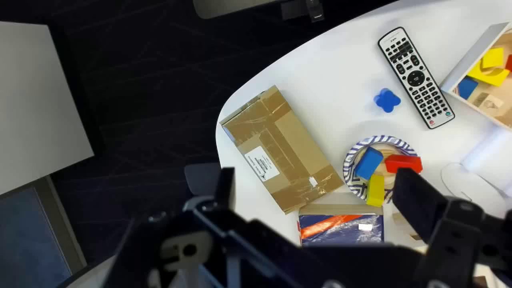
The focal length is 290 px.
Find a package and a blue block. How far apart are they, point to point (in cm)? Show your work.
Package: pixel (267, 133), depth: about 62.1 cm
Blue block: pixel (370, 160), depth: about 60.0 cm
Difference across the image: about 21.8 cm
Depth difference = 62.1 - 60.0 = 2.1 cm
Straight-line distance = sqrt(difference across the image^2 + depth difference^2) = sqrt(21.8^2 + 2.1^2) = 21.9 cm
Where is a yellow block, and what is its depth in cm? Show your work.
Pixel: (376, 195)
Edges: (375, 206), (377, 174)
Apparent size = sqrt((377 - 375)^2 + (206 - 174)^2) = 32 px
Physical size: about 6.8 cm
Distance = focal length * physical size / apparent size = 290 * 6.8 / 32 = 61.6 cm
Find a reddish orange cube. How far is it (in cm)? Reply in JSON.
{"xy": [397, 161], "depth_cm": 58.7}
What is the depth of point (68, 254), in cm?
216.1
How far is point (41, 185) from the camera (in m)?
2.05
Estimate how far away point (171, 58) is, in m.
1.54
